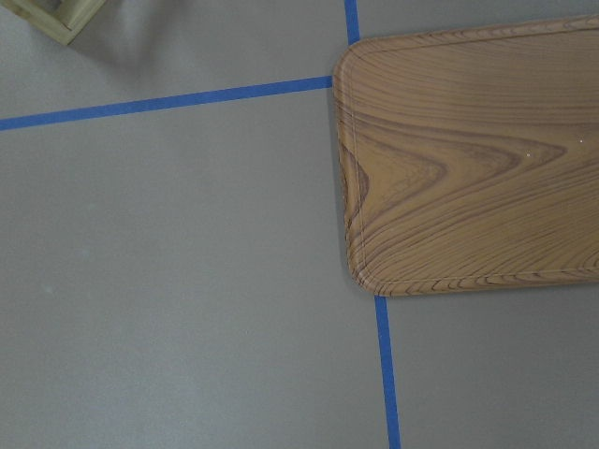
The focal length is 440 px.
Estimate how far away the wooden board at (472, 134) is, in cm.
36.4
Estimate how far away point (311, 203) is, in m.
0.385
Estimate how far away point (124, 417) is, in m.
0.408
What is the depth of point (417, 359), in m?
0.382
